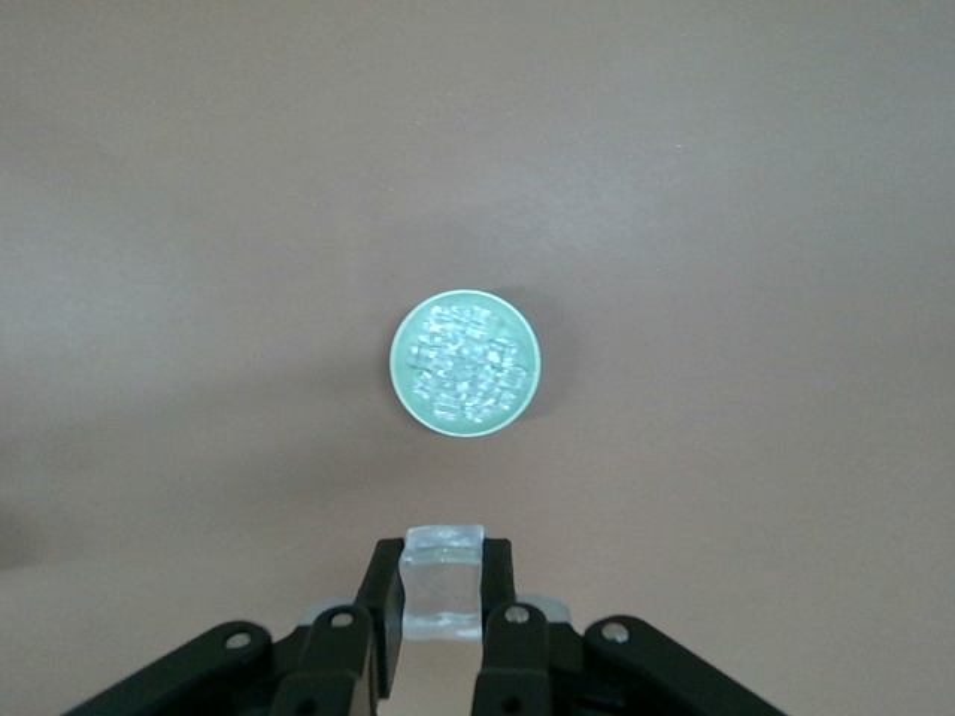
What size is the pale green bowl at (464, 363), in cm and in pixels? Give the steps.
Real size ≈ 13.9 cm
Edges: (390, 363), (540, 363)
Size in the image = 540 - 390 = 150 px
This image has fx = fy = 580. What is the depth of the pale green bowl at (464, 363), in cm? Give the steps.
Distance = focal length · real size / size in the image = 580 · 13.9 / 150 = 53.7 cm
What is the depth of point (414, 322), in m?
0.53
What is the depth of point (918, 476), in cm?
58.4
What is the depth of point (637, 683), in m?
0.10
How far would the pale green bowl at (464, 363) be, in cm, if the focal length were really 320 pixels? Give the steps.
Distance = focal length · real size / size in the image = 320 · 13.9 / 150 = 29.7 cm
